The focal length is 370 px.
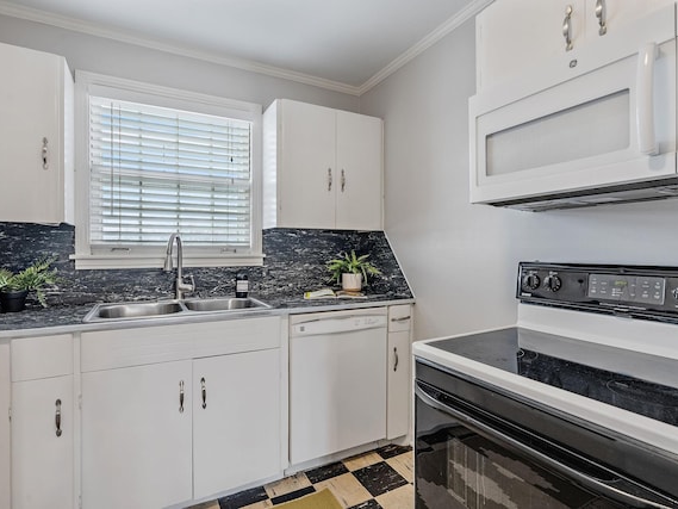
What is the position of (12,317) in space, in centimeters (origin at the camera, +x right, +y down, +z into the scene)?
(-148, 29, 164)

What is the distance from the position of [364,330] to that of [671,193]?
1.49 metres

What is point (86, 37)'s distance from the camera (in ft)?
6.73

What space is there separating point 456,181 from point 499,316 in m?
0.74

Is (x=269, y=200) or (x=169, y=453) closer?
(x=169, y=453)

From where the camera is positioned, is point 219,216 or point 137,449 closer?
point 137,449

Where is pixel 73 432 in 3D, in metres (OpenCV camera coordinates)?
(-1.10, 0.74, 1.51)

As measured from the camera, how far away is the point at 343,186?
2503 mm

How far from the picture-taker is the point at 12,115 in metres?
1.65

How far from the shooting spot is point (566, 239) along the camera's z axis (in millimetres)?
1494

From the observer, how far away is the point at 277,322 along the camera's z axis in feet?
6.34

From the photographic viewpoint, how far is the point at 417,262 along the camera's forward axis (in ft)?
7.59

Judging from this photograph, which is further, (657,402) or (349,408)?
(349,408)

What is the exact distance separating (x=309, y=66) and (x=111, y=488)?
2.59m

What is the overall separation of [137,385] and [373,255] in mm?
1741

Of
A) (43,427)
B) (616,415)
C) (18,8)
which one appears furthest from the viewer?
(18,8)

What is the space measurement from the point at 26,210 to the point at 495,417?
2.09 metres

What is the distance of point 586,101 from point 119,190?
2.28 meters

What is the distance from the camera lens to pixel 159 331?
166cm

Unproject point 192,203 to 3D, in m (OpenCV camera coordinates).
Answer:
(-0.94, -0.33, 2.35)

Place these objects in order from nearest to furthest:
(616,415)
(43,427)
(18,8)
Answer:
(616,415)
(43,427)
(18,8)

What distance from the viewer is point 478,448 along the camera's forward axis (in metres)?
1.06

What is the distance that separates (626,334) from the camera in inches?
49.0
